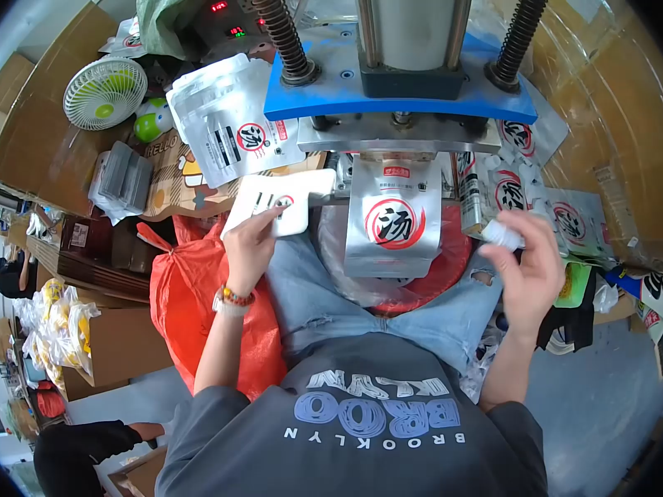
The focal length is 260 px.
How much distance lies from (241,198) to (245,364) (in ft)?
1.070

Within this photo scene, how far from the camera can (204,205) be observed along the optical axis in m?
0.456

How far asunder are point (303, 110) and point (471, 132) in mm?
188

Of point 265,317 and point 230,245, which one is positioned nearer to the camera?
point 230,245

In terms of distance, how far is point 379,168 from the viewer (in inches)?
13.40

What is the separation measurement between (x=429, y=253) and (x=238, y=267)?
267 millimetres

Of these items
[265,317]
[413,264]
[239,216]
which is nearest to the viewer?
[413,264]

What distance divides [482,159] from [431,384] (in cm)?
35.2

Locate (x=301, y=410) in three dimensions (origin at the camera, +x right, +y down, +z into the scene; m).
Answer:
(-0.029, 0.166, 0.219)

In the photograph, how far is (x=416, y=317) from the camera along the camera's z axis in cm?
50.8

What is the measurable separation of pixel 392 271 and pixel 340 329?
18.8cm

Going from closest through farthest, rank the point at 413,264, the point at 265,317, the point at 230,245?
the point at 230,245, the point at 413,264, the point at 265,317

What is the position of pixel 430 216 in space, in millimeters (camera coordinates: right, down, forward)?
(136, -43, 328)

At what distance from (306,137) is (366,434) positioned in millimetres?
319

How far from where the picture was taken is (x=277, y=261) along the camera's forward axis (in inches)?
20.97

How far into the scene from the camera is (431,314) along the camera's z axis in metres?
0.496

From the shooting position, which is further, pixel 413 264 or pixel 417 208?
pixel 413 264

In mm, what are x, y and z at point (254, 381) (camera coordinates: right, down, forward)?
(-154, 269, 446)

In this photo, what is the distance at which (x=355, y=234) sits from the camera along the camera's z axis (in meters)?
0.339

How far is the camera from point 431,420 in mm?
203

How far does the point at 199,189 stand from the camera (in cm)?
45.9

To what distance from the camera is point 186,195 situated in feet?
1.522

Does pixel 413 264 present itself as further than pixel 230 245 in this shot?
Yes
